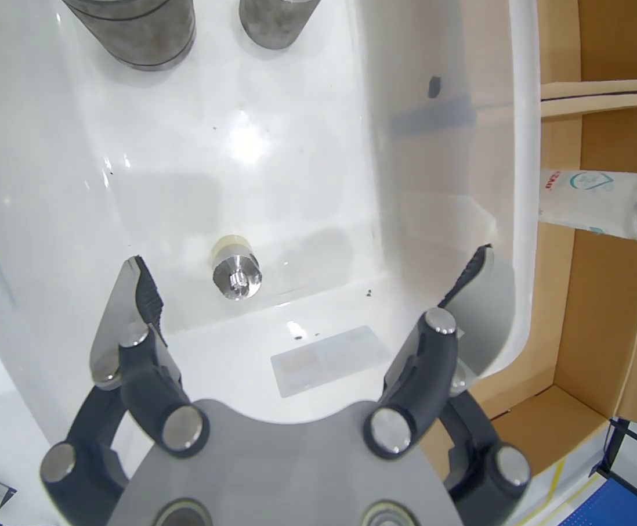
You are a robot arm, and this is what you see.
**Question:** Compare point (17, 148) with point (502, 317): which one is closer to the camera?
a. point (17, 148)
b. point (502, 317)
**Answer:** b. point (502, 317)

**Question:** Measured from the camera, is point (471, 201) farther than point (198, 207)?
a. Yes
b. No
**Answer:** b. No

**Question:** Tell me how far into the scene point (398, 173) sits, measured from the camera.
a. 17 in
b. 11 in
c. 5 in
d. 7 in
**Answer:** d. 7 in

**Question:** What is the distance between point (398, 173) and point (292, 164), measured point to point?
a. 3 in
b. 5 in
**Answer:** a. 3 in

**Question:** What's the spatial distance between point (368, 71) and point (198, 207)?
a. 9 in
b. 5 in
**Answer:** b. 5 in

